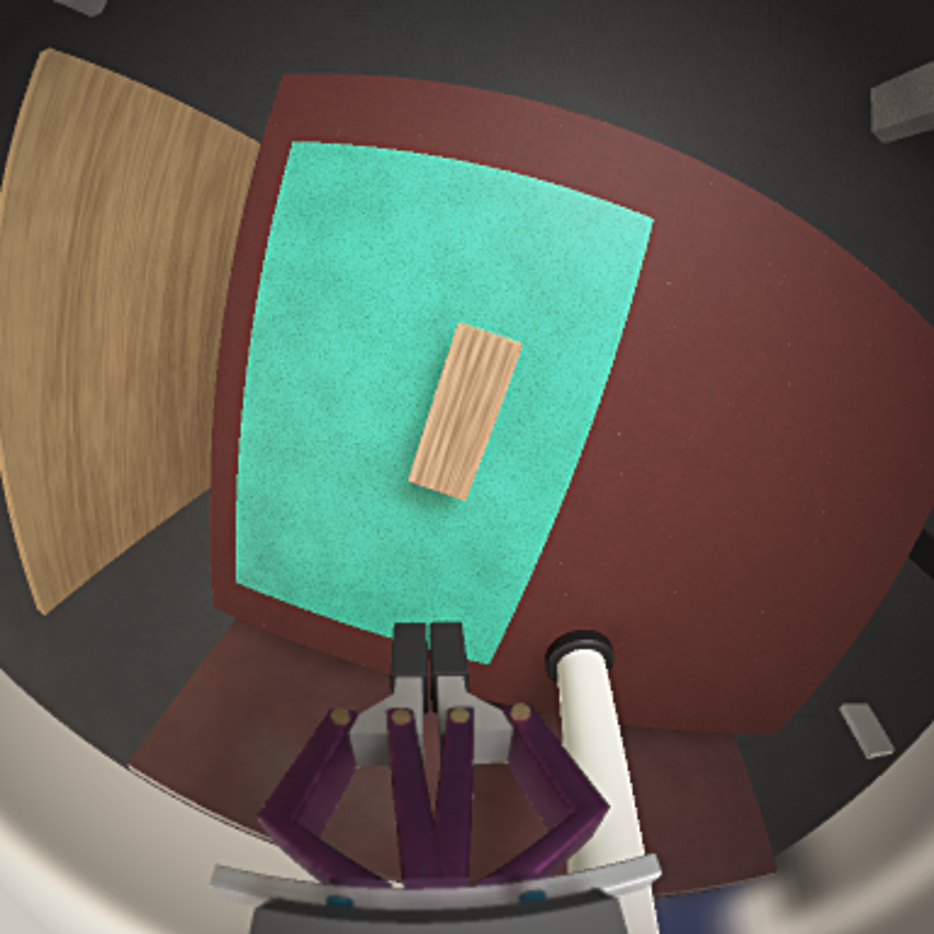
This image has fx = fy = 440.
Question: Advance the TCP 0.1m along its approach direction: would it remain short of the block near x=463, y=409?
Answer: Yes

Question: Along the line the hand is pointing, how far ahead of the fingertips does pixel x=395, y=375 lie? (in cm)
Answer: 32.2cm

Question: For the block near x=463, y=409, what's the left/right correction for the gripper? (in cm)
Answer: Right: 3.5cm

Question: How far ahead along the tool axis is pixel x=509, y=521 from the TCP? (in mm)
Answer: 308mm

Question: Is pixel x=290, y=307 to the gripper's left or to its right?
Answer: Left

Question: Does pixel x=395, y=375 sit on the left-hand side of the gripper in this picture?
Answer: Yes

